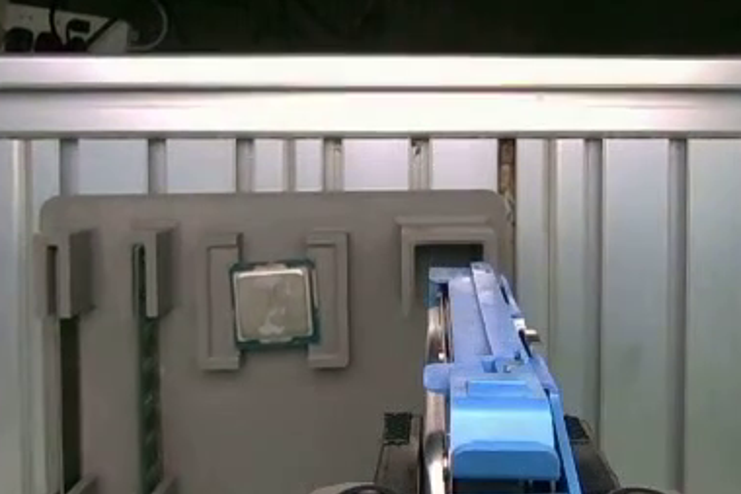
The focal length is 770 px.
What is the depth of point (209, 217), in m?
0.34
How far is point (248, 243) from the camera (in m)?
0.34
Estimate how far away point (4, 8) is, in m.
1.14
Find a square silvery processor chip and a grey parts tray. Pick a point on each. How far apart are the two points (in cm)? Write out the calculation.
Square silvery processor chip: at (272, 293), depth: about 33.2 cm
Grey parts tray: at (186, 403), depth: about 34.3 cm
Offset in the image plane: about 6.6 cm
Depth offset = 34.3 - 33.2 = 1.1 cm
Distance = sqrt(offset in the image plane^2 + depth offset^2) = sqrt(6.6^2 + 1.1^2) = 6.7 cm
